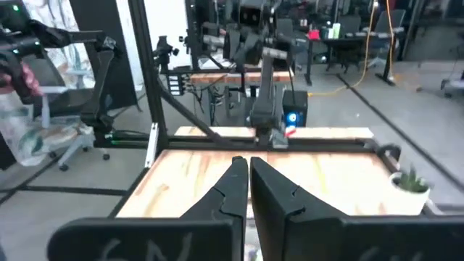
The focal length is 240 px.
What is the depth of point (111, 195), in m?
1.873
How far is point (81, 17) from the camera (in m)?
2.740
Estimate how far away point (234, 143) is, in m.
0.834
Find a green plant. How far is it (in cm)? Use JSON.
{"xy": [409, 182], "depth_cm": 51.8}
